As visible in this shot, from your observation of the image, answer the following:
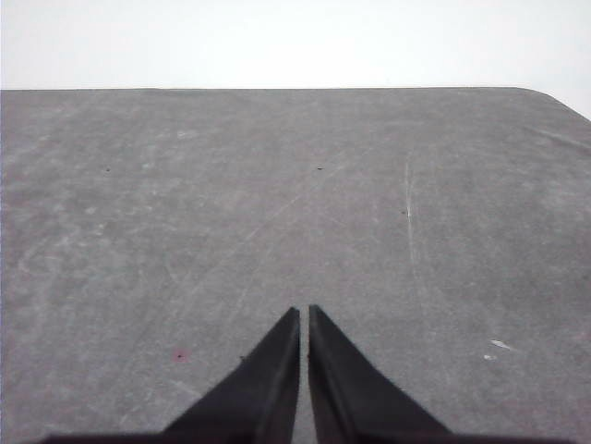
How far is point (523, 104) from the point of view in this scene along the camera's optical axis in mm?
634

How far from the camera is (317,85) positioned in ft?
2.26

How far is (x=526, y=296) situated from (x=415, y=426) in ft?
0.87

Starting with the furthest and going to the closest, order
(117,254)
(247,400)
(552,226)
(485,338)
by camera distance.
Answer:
(552,226) → (117,254) → (485,338) → (247,400)

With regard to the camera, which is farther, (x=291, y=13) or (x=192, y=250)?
(x=291, y=13)

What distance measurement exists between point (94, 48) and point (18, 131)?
7.66 inches

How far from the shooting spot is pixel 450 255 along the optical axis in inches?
12.99

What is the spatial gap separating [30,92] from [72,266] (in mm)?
497

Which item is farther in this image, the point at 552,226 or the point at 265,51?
the point at 265,51

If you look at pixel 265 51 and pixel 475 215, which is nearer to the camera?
pixel 475 215

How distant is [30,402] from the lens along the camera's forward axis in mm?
223

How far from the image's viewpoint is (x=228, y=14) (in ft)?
2.06

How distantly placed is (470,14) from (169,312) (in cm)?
62.0

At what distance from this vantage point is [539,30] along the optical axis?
2.130 ft

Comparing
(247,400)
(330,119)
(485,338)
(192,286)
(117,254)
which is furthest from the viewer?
(330,119)

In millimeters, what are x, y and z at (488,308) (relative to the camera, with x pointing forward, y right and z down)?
(284, 125, 59)

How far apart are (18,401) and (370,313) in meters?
0.21

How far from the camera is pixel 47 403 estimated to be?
0.22 meters

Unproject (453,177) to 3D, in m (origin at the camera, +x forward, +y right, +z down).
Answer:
(0.439, 0.158, -0.046)

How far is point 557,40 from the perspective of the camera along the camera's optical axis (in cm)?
65.8

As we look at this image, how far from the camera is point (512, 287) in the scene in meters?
0.30

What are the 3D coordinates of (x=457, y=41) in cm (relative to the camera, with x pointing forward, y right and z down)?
(65.7, 24.1, -28.1)

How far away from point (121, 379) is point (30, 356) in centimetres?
6.2
